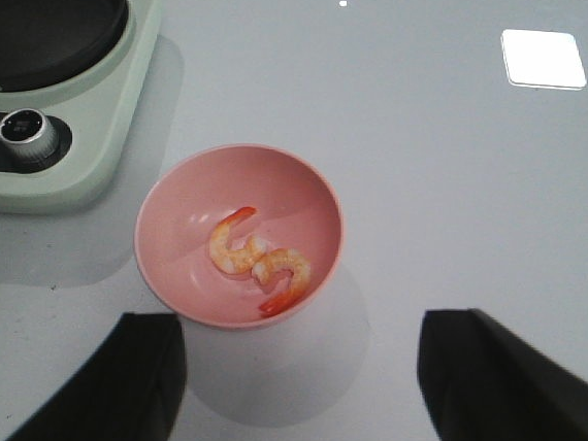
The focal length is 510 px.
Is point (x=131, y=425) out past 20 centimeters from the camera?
No
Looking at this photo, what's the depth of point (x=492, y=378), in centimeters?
Point (x=492, y=378) sits about 9.1 centimeters away.
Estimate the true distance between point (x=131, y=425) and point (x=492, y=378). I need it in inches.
Looks like 2.4 inches.
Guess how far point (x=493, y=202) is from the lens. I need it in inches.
Its depth is about 16.3 inches.
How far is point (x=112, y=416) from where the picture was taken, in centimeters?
About 8.1 centimeters.
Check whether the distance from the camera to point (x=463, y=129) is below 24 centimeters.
No
